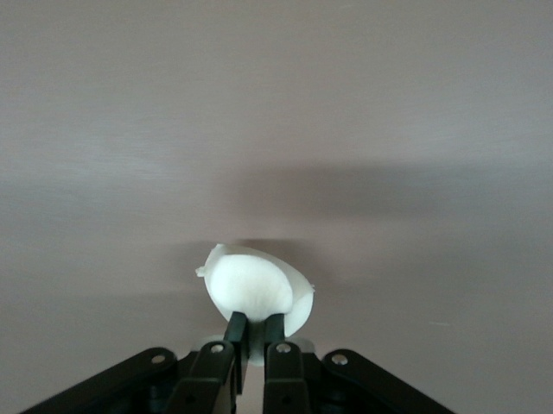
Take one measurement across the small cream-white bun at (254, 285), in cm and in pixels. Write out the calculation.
Physical span ≈ 3.0 cm
Opposite edges: (246, 315), (263, 253)
Span in pixels = √((263 − 246)² + (315 − 253)²) = 64 px
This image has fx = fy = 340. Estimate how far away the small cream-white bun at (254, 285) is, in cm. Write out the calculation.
Depth = focal length × physical span / span in pixels = 340 × 3.0 / 64 = 15.9 cm
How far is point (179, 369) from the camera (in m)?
0.114
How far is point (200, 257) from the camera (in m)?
0.186
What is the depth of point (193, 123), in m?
0.178
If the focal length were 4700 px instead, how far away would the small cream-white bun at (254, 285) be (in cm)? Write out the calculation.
Depth = focal length × physical span / span in pixels = 4700 × 3.0 / 64 = 220.3 cm
